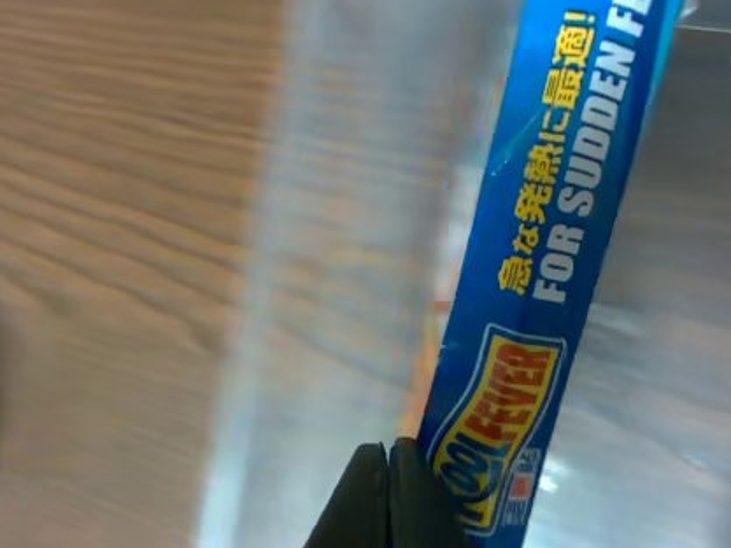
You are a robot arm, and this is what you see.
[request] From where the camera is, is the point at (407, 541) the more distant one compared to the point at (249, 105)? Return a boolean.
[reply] false
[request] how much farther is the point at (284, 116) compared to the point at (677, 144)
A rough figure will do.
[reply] approximately 0.05 m
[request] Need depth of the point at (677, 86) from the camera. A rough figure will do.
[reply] approximately 0.17 m
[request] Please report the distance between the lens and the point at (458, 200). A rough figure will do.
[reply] approximately 0.20 m
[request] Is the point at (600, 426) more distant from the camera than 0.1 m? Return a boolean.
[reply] true
